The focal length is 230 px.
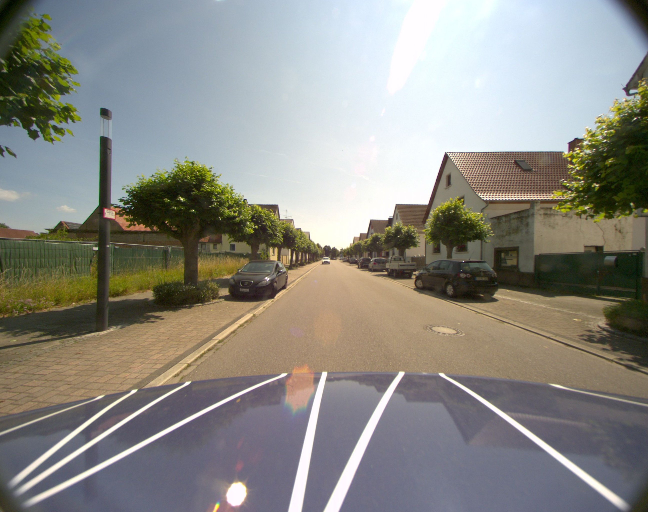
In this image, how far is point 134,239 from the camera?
31.2 m

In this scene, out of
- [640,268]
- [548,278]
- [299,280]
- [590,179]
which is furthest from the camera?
[299,280]

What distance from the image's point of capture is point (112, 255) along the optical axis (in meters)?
9.97

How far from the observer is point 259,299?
9208 millimetres

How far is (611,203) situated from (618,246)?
31.7 ft

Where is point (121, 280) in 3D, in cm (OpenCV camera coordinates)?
(-904, 96, 1010)

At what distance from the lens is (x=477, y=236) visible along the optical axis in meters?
11.8

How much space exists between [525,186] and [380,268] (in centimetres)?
1382

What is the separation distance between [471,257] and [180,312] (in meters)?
17.5

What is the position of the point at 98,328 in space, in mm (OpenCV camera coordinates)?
(-4486, 1377, 4497)

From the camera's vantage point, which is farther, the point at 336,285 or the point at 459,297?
the point at 336,285

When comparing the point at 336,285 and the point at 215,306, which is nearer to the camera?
the point at 215,306

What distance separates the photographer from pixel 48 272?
25.2 feet

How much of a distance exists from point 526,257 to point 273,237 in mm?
13711

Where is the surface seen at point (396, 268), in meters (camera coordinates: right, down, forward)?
(5.55, 0.75, 17.66)

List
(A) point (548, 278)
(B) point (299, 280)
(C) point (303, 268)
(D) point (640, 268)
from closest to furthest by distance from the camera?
(D) point (640, 268), (A) point (548, 278), (B) point (299, 280), (C) point (303, 268)

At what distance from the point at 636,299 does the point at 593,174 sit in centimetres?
544

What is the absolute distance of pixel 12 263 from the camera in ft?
22.2

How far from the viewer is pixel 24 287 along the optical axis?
20.7 ft

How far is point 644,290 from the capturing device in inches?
287

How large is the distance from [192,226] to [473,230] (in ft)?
42.1

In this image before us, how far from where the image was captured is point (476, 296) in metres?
8.36

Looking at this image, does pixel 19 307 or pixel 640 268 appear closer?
pixel 19 307
